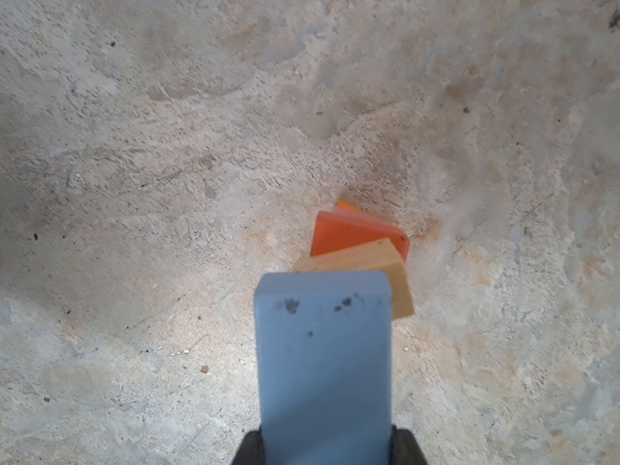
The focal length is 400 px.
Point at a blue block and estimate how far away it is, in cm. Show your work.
Position in the image: (320, 314)
Opposite edges: (261, 415), (390, 411)
Size in the image = √((390 − 261)² + (415 − 411)²) = 129 px
True size ≈ 2.8 cm
Distance from the camera = focal length × true size ÷ size in the image = 400 × 2.8 ÷ 129 = 8.7 cm
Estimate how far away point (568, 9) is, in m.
0.172
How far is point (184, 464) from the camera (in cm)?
20.8
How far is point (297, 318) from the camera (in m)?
0.084
